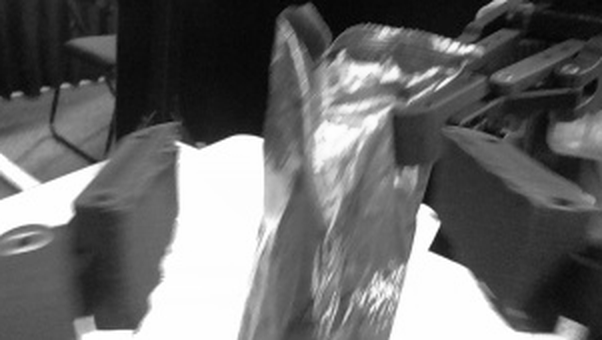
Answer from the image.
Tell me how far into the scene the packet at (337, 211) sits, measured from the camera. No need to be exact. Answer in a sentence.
I'd estimate 138 mm.

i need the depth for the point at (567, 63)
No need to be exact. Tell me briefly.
172 mm, roughly.

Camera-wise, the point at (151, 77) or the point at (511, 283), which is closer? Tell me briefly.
Looks like the point at (511, 283).

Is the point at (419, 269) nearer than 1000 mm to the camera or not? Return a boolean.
true

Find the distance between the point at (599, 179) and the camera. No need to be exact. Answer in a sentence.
The depth is 226 mm.

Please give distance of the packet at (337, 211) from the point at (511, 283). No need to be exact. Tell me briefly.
Around 65 mm, point to point.

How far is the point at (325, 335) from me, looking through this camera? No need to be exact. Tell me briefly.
Approximately 152 mm.

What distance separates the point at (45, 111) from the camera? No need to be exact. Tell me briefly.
Roughly 2042 mm from the viewpoint.

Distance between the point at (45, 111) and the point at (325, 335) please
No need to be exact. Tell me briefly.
Estimated: 2306 mm.

